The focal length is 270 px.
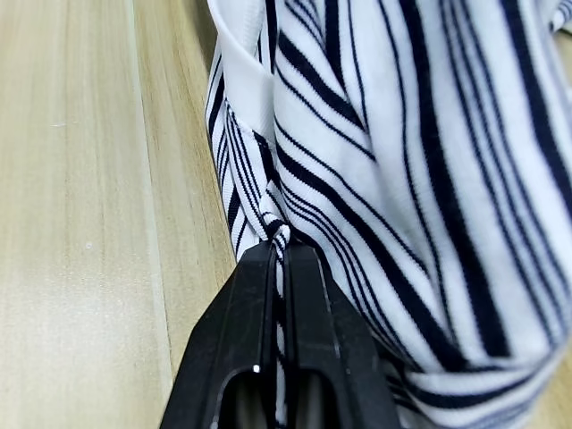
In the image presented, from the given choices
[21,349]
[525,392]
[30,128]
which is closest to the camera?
[525,392]

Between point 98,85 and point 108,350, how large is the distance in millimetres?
127

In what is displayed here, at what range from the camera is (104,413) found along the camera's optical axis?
3.55 inches

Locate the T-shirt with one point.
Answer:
(402, 144)

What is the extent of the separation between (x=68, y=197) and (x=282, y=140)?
0.101 metres

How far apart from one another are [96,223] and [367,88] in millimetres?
114

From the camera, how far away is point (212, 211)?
10.9cm

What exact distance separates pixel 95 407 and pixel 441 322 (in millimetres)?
111

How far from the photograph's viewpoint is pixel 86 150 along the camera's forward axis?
12.5 centimetres

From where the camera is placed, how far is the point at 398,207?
6.5 cm

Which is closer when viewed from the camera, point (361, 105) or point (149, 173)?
point (361, 105)

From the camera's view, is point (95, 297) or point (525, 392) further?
point (95, 297)

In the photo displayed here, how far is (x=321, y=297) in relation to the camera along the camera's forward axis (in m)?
0.067

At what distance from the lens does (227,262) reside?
0.101 m

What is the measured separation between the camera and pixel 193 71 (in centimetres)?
13.4

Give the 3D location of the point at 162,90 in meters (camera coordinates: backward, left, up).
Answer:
(-0.132, 0.060, 0.068)

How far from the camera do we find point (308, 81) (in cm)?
7.4

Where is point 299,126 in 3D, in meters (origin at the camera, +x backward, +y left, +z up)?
(-0.079, -0.004, 0.030)
